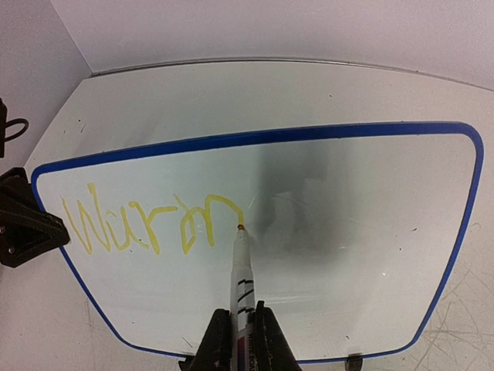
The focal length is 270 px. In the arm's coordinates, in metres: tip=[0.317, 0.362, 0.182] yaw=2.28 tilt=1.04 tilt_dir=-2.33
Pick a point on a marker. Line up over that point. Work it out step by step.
Marker: at (242, 303)
Spot straight below the gripper: (276, 330)
Offset right in the image ≈ -0.002 m
Offset up in the image ≈ 0.006 m
Image right, in the arm's axes = (cos(yaw), sin(yaw)) = (cos(2.28), sin(2.28)) = (-0.651, 0.759)
Image up, in the arm's axes = (-sin(yaw), cos(yaw)) = (-0.759, -0.651)
Move = offset right · image right + offset up · image up = -0.002 · (-0.651, 0.759) + 0.006 · (-0.759, -0.651) = (-0.003, -0.005) m
Target = tip + move = (0.317, 0.362) + (-0.003, -0.005) = (0.314, 0.357) m
Distance to move = √((-0.003)² + (-0.005)²) = 0.006 m
Lined up before the move (within 0.02 m)? 0.006 < 0.02, so yes
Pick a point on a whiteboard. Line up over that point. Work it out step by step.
Whiteboard: at (357, 232)
Spot straight below the gripper: (276, 330)
Offset right in the image ≈ 0.057 m
Offset up in the image ≈ 0.045 m
Image right, in the arm's axes = (cos(yaw), sin(yaw)) = (cos(2.28), sin(2.28)) = (-0.651, 0.759)
Image up, in the arm's axes = (-sin(yaw), cos(yaw)) = (-0.759, -0.651)
Move = offset right · image right + offset up · image up = 0.057 · (-0.651, 0.759) + 0.045 · (-0.759, -0.651) = (-0.071, 0.014) m
Target = tip + move = (0.317, 0.362) + (-0.071, 0.014) = (0.246, 0.376) m
Distance to move = √((-0.071)² + 0.014²) = 0.072 m
Lined up before the move (within 0.02 m)? 0.072 ≥ 0.02, so no
